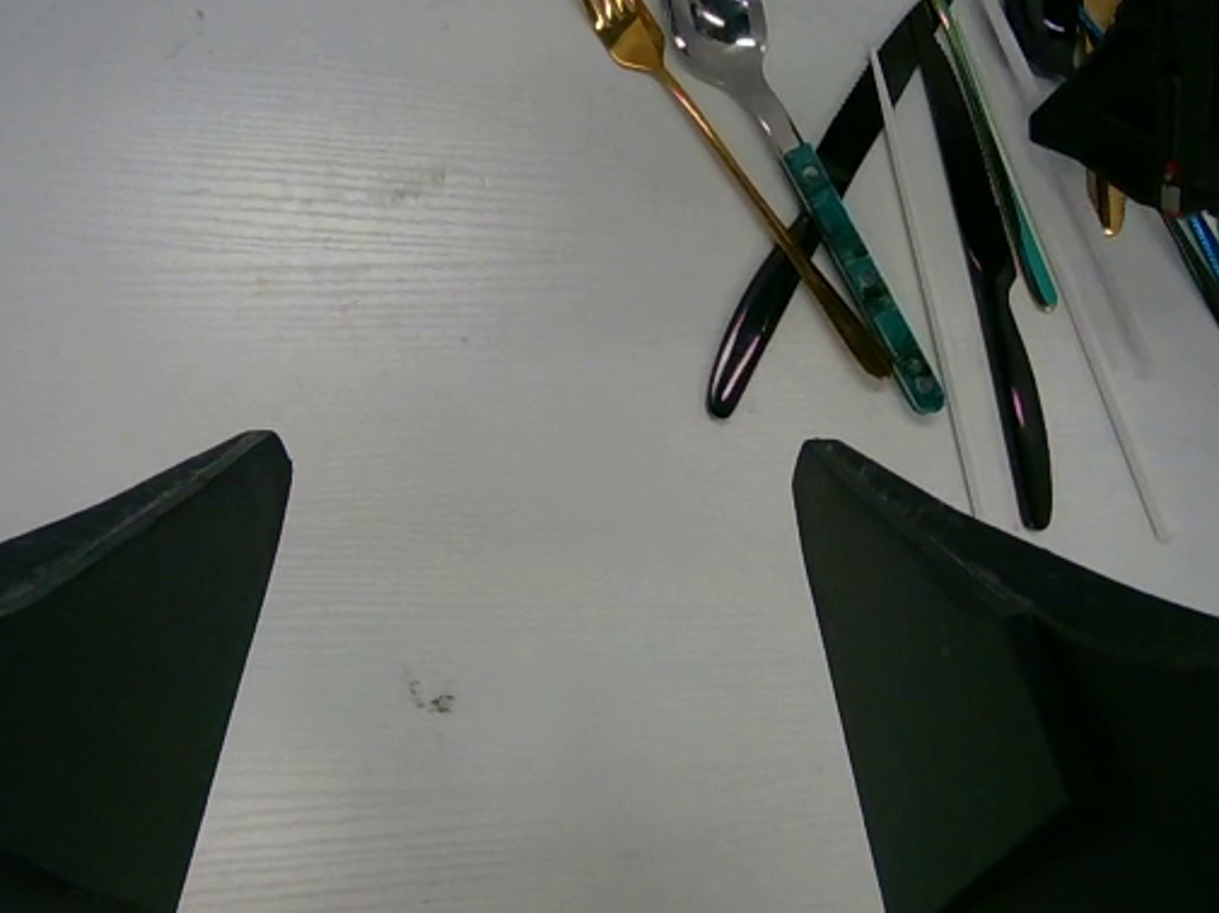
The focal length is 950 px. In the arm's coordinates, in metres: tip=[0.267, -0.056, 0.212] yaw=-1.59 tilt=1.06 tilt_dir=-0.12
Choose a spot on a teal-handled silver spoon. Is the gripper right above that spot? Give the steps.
Teal-handled silver spoon: at (778, 117)
Spot straight below the gripper: (469, 486)
Offset right in the picture ≈ 0.118 m
Offset up in the picture ≈ 0.144 m
Picture right, in the arm's axes = (cos(yaw), sin(yaw)) = (cos(-1.59), sin(-1.59)) = (-0.019, -1.000)
Picture up, in the arm's axes = (-sin(yaw), cos(yaw)) = (1.000, -0.019)
Move = offset right * picture right + offset up * picture up = 0.118 * (-0.019, -1.000) + 0.144 * (1.000, -0.019) = (0.142, -0.121) m
Target = tip + move = (0.267, -0.056) + (0.142, -0.121) = (0.409, -0.177) m
Distance to move = sqrt(0.142^2 + (-0.121)^2) = 0.187 m
Lined up (within 0.02 m)? 0.187 >= 0.02, so no
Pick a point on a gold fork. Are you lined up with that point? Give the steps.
Gold fork: at (718, 153)
Spot straight below the gripper: (469, 486)
Offset right in the picture ≈ 0.094 m
Offset up in the picture ≈ 0.130 m
Picture right, in the arm's axes = (cos(yaw), sin(yaw)) = (cos(-1.59), sin(-1.59)) = (-0.019, -1.000)
Picture up, in the arm's axes = (-sin(yaw), cos(yaw)) = (1.000, -0.019)
Move = offset right * picture right + offset up * picture up = 0.094 * (-0.019, -1.000) + 0.130 * (1.000, -0.019) = (0.128, -0.096) m
Target = tip + move = (0.267, -0.056) + (0.128, -0.096) = (0.395, -0.152) m
Distance to move = sqrt(0.128^2 + (-0.096)^2) = 0.160 m
Lined up (within 0.02 m)? 0.160 >= 0.02, so no
